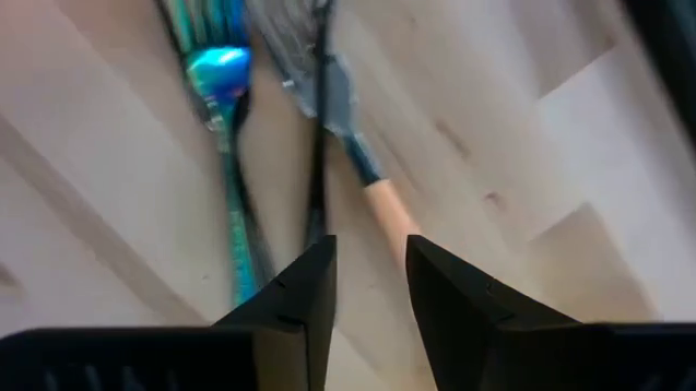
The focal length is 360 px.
Input: I'm wondering how far the teal fork at pixel column 226, row 163 is from the orange fork at pixel column 374, row 196.
Output: Around 6.4cm, point to point.
Input: Distance of the teal fork at pixel column 226, row 163 from the lens?
Output: Close to 14.9cm.
Input: between the spot at pixel column 128, row 230 and the spot at pixel column 396, row 370 which is further from camera
Output: It's the spot at pixel column 396, row 370.
Input: Find the distance between the orange fork at pixel column 374, row 196 and the camera.
Output: 15.8cm from the camera.
Input: How far does the camera sit from the spot at pixel column 227, row 101?
Output: The camera is 14.1cm from the spot at pixel column 227, row 101.
Input: How much farther than the spot at pixel column 447, row 297 is the spot at pixel column 522, row 135 from the camera?
Output: It's 8.6cm farther away.
Input: From where this photo was taken, how far away is the spot at pixel column 26, row 79?
Output: Approximately 13.7cm.
